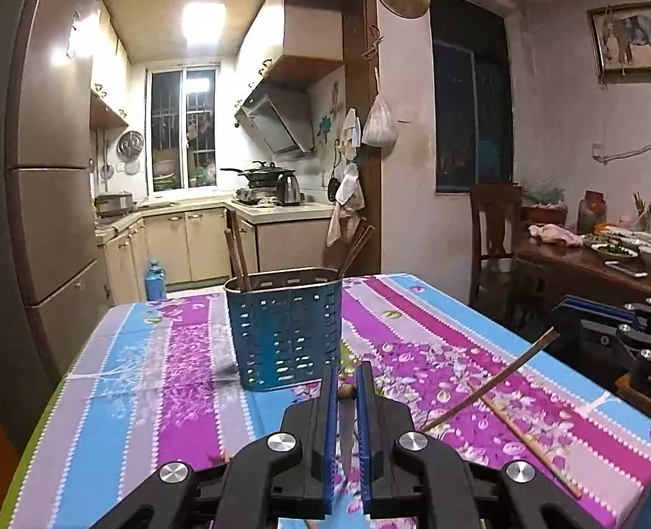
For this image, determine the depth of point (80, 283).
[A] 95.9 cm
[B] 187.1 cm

[A]

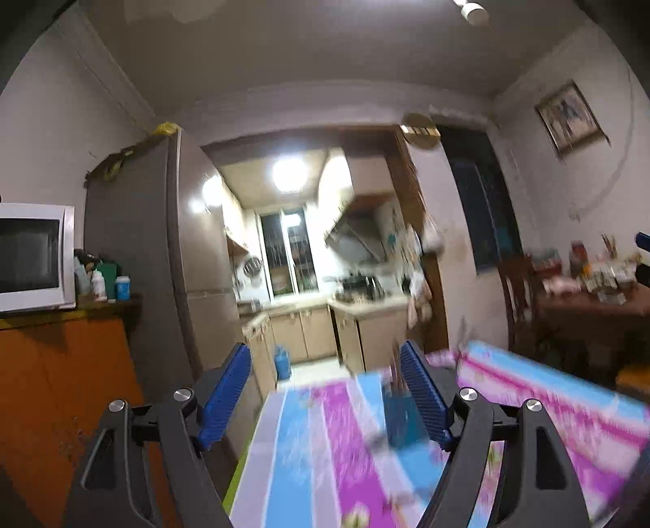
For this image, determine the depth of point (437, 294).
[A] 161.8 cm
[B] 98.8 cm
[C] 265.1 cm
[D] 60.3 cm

[A]

